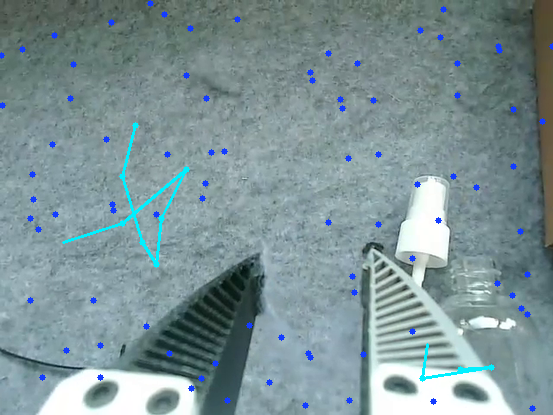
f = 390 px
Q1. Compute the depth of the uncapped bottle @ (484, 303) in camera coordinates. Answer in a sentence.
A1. The uncapped bottle @ (484, 303) appears at a camera distance of 179 millimetres.

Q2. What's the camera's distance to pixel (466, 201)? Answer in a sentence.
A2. From the viewpoint of this photo, pixel (466, 201) is 196 millimetres away.

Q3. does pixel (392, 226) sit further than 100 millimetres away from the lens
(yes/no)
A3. yes

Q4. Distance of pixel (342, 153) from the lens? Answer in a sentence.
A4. Pixel (342, 153) appears at a camera distance of 216 millimetres.

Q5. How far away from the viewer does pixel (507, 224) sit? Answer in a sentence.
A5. Pixel (507, 224) has a depth from the camera of 189 millimetres.

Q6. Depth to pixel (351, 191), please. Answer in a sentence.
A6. In camera coordinates, pixel (351, 191) has a depth of 208 millimetres.

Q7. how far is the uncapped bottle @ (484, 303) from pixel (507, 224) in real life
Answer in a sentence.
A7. Pixel (507, 224) and the uncapped bottle @ (484, 303) sit about 41 millimetres from each other.

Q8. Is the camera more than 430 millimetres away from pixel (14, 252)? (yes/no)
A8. no

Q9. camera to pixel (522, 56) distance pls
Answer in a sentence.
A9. Looking through the camera, pixel (522, 56) is about 219 millimetres away.

